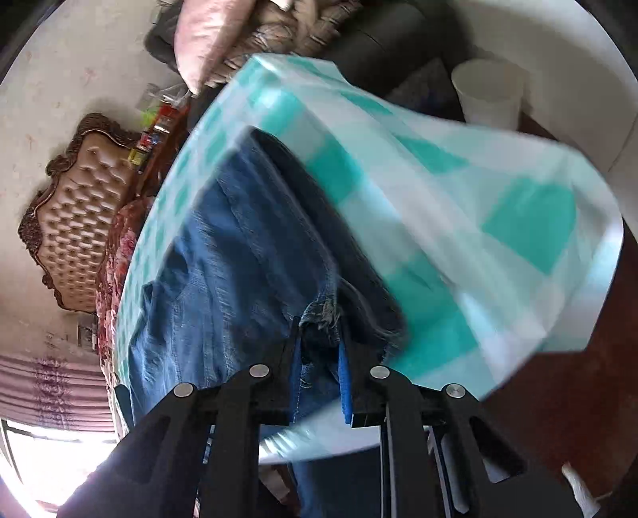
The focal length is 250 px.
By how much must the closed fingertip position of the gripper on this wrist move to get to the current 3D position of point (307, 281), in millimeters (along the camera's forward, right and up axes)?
(11, -9, 27)

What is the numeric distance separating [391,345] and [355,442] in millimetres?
66

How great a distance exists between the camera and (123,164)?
1049mm

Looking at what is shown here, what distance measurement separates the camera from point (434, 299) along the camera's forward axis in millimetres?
108

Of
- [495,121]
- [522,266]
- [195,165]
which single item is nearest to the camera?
[522,266]

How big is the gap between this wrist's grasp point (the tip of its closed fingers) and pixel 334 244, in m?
0.05

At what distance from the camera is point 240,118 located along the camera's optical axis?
0.903 ft

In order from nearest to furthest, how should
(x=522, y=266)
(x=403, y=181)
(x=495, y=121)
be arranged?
1. (x=522, y=266)
2. (x=403, y=181)
3. (x=495, y=121)

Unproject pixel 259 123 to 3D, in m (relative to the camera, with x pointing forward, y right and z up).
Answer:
(0.234, -0.067, 0.156)

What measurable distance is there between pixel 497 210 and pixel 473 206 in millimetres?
17

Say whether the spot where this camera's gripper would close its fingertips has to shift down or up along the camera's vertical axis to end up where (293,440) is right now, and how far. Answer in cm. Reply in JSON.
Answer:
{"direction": "down", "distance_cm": 10.0}

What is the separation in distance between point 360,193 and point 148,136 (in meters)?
1.36

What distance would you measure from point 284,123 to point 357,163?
0.11 m

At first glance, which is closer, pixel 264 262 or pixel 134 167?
pixel 264 262

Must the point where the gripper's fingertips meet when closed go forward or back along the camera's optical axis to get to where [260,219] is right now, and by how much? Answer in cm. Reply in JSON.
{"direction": "forward", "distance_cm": 3.7}

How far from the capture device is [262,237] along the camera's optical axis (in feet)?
0.53

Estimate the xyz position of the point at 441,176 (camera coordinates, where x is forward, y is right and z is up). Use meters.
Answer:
(0.162, 0.091, 0.067)

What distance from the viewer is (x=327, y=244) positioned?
0.476ft

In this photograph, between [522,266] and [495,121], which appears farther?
[495,121]

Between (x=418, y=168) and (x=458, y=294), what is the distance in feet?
0.28

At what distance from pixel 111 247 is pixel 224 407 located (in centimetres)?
171.3

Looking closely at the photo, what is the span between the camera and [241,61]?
43.6 cm

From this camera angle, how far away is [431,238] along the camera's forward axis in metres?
0.11

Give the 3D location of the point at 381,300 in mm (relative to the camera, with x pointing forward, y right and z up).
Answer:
(124, 31, -18)

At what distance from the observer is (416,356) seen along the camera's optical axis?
0.11 m

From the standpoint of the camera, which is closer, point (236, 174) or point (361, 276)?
point (361, 276)

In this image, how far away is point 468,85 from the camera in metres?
0.48
